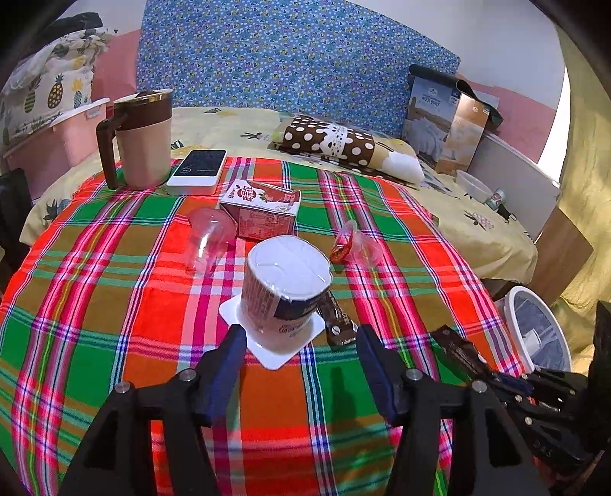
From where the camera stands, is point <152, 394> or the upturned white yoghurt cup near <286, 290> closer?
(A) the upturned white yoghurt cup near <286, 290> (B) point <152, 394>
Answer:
(B) point <152, 394>
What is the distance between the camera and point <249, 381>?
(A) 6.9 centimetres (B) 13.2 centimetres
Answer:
(B) 13.2 centimetres
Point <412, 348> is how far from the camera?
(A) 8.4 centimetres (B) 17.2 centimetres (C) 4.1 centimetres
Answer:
(B) 17.2 centimetres
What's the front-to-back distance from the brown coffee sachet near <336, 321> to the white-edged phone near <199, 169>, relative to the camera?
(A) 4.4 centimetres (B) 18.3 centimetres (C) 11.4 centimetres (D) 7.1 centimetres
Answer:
(C) 11.4 centimetres
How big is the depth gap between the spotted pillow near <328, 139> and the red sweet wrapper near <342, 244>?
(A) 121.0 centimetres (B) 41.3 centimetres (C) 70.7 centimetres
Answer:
(B) 41.3 centimetres
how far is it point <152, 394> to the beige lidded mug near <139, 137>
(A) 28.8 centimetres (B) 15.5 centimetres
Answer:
(A) 28.8 centimetres
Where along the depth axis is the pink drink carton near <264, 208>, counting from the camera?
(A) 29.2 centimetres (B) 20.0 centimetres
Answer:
(B) 20.0 centimetres
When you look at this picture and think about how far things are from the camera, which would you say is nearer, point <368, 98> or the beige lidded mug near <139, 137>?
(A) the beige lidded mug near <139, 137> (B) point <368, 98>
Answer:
(A) the beige lidded mug near <139, 137>
